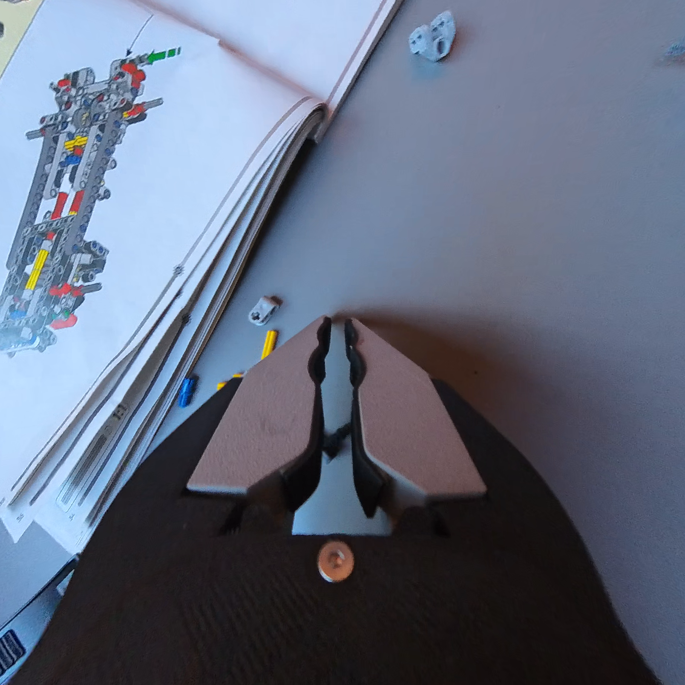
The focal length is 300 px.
<question>Next: the point at (371, 615) or the point at (625, 213), which is closer to the camera?</question>
<answer>The point at (371, 615)</answer>
<question>What depth would a depth sensor at the camera report for the point at (114, 15)? Round it.</question>
<answer>16 centimeters</answer>
<question>Checking: how far is the point at (397, 344) from my camera right now? Round it.</question>
<answer>15 centimeters</answer>
<question>Could you estimate how far the point at (221, 110) is from the camera? Round it.</question>
<answer>15 centimeters</answer>
<question>Tell me the distance from the viewpoint to the point at (130, 360). Round it.</question>
<answer>14 centimeters</answer>
